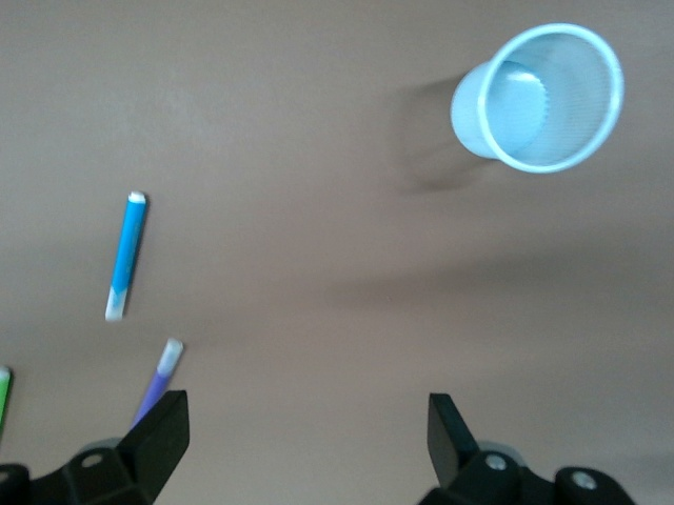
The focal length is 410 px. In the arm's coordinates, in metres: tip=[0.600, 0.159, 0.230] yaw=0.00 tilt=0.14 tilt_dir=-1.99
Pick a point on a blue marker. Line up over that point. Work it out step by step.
Blue marker: at (132, 226)
Going straight down, the gripper lands at: (339, 258)
Gap right in the image: about -0.195 m
Gap up in the image: about 0.033 m
Image right, in the arm's axes = (cos(yaw), sin(yaw)) = (cos(0.00), sin(0.00)) = (1.000, 0.000)
Image up, in the arm's axes = (-sin(yaw), cos(yaw)) = (0.000, 1.000)
Move = gap right * image right + gap up * image up = -0.195 * (1.000, 0.000) + 0.033 * (0.000, 1.000) = (-0.195, 0.033) m
Goal = tip + move = (0.600, 0.159) + (-0.195, 0.033) = (0.405, 0.192) m
Length of the move = sqrt((-0.195)^2 + 0.033^2) = 0.198 m
Lined up before the move (within 0.02 m)? 0.198 >= 0.02, so no
